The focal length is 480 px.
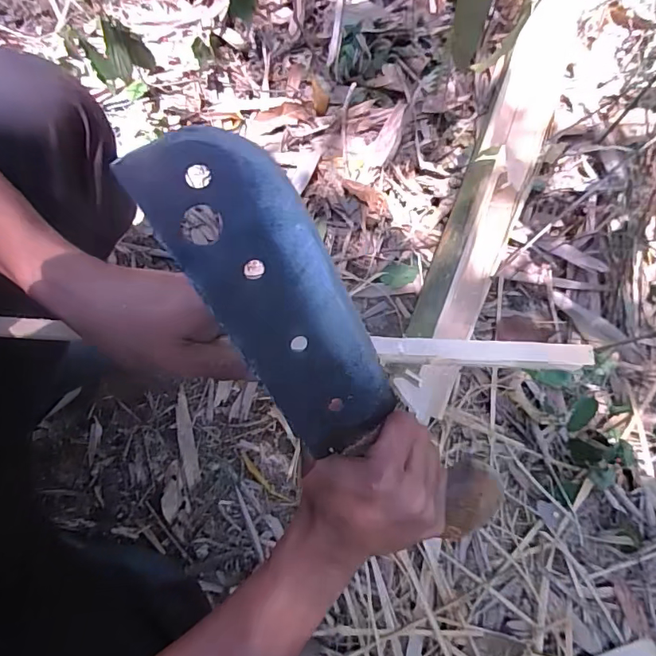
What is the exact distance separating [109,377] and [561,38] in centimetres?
101.9

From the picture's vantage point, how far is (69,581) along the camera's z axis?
42.7 cm

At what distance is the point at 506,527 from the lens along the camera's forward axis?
0.769 meters

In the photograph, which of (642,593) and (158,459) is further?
(642,593)

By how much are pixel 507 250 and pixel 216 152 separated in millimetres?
713

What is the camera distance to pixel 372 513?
0.985ft

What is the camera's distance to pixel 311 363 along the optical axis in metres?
0.286

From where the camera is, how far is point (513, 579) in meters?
0.753

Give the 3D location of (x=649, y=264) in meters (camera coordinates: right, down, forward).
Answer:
(0.644, -0.127, 0.988)

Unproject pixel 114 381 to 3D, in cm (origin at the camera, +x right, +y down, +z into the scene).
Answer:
(-31.7, 8.0, 68.8)

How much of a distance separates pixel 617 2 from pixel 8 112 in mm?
1153

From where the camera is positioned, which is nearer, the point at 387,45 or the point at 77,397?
the point at 77,397

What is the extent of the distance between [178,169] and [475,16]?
1.339 ft

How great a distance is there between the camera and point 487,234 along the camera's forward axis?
81.7 centimetres

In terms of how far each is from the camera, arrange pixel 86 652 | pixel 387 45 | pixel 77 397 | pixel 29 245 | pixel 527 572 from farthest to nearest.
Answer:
1. pixel 387 45
2. pixel 527 572
3. pixel 77 397
4. pixel 86 652
5. pixel 29 245

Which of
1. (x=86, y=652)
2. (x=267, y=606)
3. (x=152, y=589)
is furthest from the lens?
(x=152, y=589)

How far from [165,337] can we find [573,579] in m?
0.797

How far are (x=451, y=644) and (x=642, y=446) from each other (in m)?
0.464

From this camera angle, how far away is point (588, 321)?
0.868 m

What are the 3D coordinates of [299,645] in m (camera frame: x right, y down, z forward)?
(-0.019, 0.207, 0.307)

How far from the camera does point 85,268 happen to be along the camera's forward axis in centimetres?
27.7

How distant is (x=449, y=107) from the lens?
85.9cm

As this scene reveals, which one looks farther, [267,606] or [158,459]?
[158,459]
